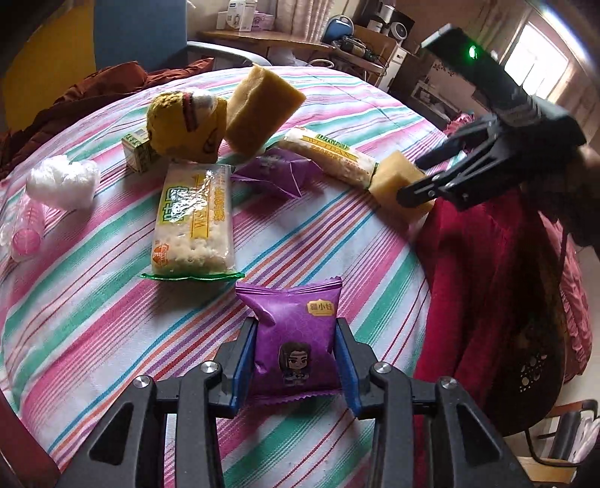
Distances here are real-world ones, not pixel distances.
Distance, the spot at column 399, row 118 to the spot at column 287, row 267? ~18.2 inches
Distance, the spot at column 368, row 329 to the spot at column 198, row 143? ~7.5 inches
Distance, the spot at column 182, row 267 to the spot at column 152, row 328? ~1.6 inches
the depth at the spot at column 255, row 245? ~6.2 inches
From this vantage point, how far off is the spot at column 399, row 118? ~15.6 inches
